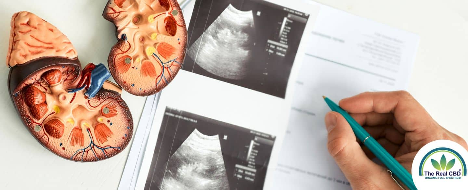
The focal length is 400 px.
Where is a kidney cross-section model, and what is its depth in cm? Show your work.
Pixel: (64, 94)
Opposite edges: (10, 22), (111, 156)
Span in pixels = √((111 − 10)² + (156 − 22)²) = 168 px
Real span ≈ 13.5 cm
Distance = focal length × real span / span in pixels = 400 × 13.5 / 168 = 32.1 cm
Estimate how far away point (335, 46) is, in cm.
42.1
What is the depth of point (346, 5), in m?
0.42
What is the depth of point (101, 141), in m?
0.34
